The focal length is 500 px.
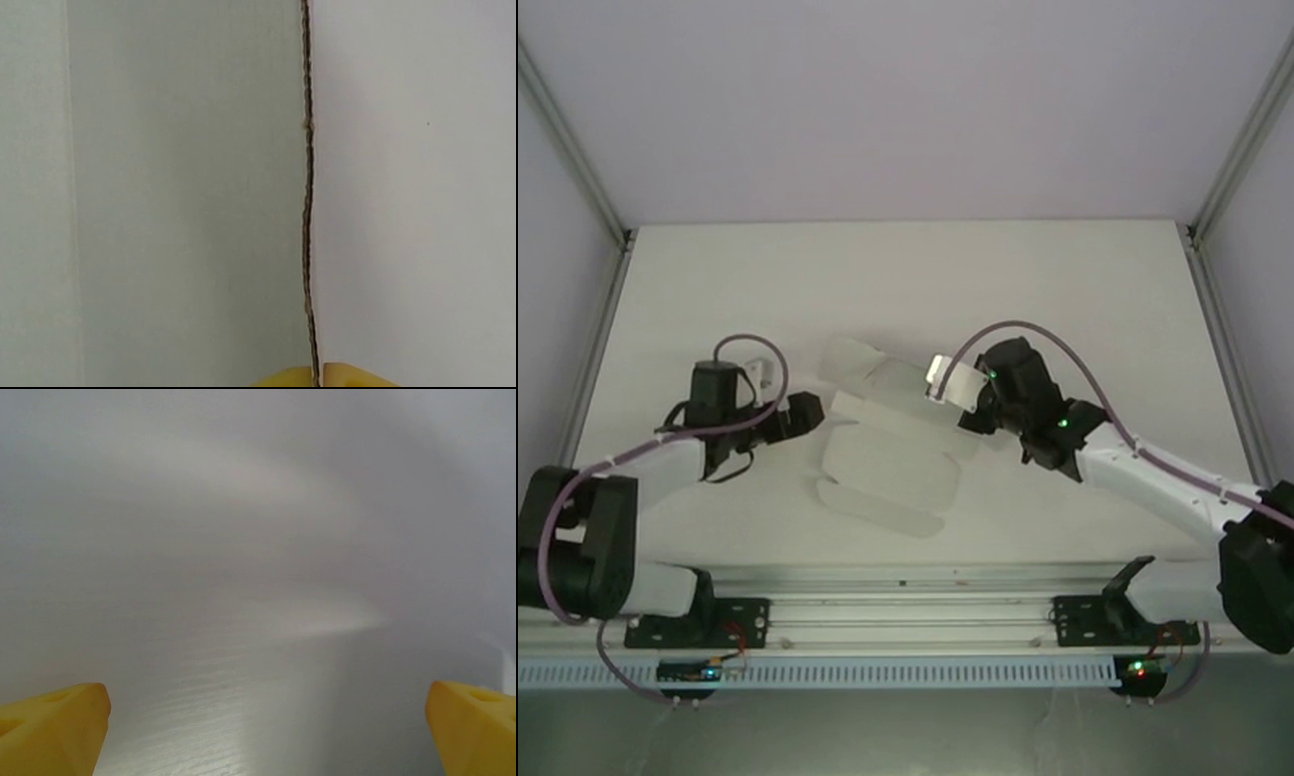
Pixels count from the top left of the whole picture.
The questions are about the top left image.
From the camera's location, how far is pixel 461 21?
1.397ft

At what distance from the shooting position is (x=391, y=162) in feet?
1.089

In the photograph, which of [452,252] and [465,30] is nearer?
[452,252]

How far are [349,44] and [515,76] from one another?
0.195 metres

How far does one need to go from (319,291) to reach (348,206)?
0.058 metres

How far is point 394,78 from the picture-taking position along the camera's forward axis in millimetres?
360

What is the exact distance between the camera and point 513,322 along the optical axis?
337 mm

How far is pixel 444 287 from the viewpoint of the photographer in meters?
0.318

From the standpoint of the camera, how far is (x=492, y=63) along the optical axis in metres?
0.429

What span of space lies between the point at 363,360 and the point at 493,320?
11.8 centimetres

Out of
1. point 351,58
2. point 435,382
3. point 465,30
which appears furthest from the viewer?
point 465,30

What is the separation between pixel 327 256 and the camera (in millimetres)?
285

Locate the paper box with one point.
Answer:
(119, 216)

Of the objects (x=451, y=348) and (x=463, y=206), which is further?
(x=463, y=206)

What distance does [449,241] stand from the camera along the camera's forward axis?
334 mm

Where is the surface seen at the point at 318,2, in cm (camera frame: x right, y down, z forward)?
(4.2, -13.2, 34.8)

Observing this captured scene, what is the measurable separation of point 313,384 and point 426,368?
240 mm

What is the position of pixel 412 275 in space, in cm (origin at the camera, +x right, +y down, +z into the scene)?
(9.8, 5.2, 30.9)
